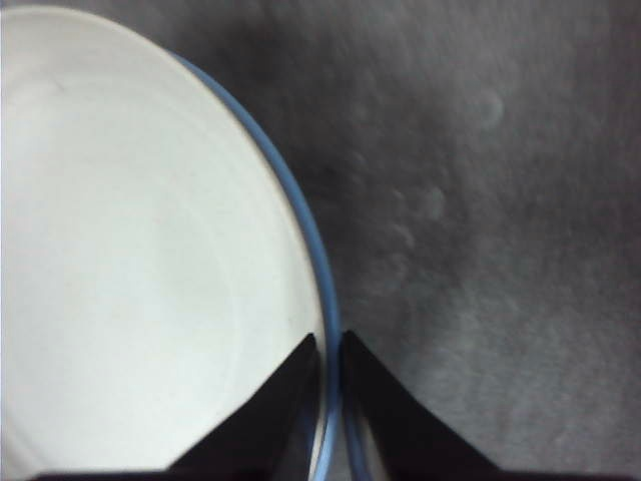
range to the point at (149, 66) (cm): 13
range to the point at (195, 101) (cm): 13
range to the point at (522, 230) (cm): 18
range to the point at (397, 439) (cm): 7
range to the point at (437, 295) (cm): 19
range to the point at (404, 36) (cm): 20
